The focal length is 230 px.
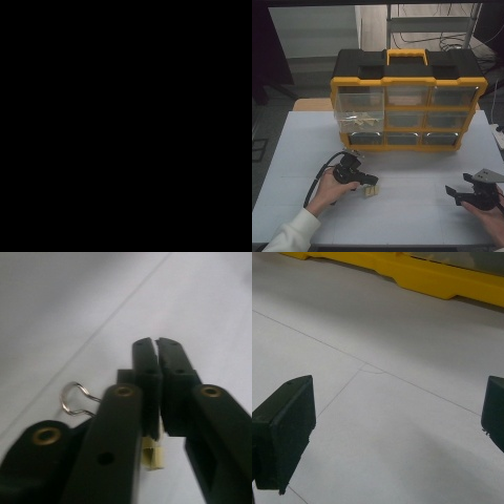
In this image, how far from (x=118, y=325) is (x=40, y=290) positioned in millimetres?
49

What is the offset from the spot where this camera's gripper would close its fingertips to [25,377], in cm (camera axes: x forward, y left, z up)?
(0.9, 6.1, -0.4)

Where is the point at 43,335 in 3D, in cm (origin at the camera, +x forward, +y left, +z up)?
(12.6, 4.5, 2.3)

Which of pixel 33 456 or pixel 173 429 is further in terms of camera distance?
pixel 173 429

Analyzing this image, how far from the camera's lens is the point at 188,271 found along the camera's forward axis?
0.196m

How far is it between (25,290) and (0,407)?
0.217ft

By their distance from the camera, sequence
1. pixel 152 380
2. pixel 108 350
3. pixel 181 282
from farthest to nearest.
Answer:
pixel 181 282, pixel 108 350, pixel 152 380

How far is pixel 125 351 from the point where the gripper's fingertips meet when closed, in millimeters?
42

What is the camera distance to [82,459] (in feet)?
0.177

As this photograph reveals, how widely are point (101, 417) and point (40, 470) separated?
2.2 centimetres

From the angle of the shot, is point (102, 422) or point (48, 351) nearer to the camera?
point (102, 422)

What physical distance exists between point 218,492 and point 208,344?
0.140 m

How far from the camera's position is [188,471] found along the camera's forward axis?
0.455 ft

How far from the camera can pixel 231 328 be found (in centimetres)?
19.9

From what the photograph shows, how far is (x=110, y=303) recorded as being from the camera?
0.152 m

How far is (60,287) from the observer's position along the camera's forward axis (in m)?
0.139

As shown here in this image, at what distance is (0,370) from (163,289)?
0.128 meters

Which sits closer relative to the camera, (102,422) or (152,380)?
(102,422)

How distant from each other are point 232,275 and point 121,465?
240 mm

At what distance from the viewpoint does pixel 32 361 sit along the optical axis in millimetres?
120

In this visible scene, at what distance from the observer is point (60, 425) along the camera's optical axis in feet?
0.221

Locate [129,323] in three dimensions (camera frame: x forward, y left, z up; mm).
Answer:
(153, -3, 36)

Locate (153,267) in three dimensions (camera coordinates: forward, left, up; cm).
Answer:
(17.9, -2.2, 8.8)

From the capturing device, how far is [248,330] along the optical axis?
0.687 feet

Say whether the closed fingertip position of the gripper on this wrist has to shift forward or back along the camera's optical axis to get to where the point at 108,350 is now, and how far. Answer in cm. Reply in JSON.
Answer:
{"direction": "forward", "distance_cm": 3.3}

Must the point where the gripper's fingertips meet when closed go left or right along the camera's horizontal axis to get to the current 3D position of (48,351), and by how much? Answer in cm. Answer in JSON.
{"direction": "left", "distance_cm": 5.2}

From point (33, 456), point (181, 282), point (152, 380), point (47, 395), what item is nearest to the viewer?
point (33, 456)
